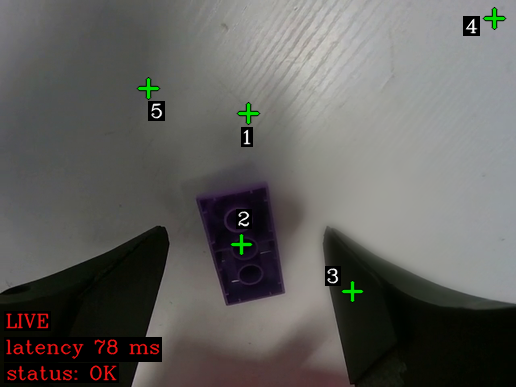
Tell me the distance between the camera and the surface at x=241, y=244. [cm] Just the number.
15.1

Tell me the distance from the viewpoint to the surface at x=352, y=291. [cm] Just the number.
10.3

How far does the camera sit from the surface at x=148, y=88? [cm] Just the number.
13.3

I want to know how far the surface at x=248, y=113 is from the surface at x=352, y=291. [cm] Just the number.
8.7

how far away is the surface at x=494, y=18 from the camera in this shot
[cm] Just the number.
13.7

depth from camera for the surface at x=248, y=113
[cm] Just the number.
14.2

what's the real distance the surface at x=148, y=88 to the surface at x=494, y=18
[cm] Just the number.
15.4

